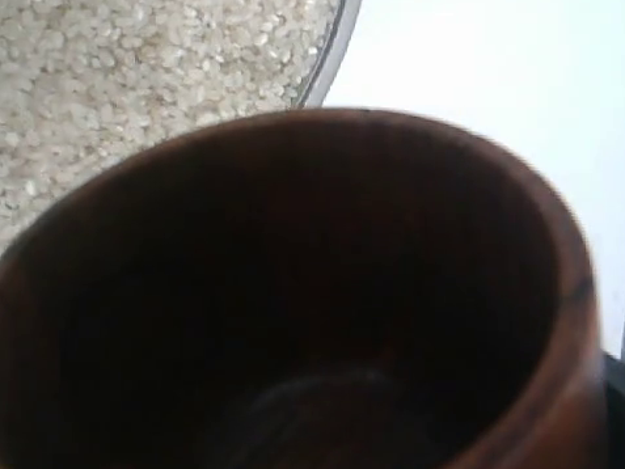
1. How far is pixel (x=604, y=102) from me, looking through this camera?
I'd estimate 14.2 in.
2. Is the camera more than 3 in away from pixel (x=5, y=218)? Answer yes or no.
Yes
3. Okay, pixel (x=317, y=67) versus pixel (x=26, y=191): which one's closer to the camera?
Closer: pixel (x=26, y=191)
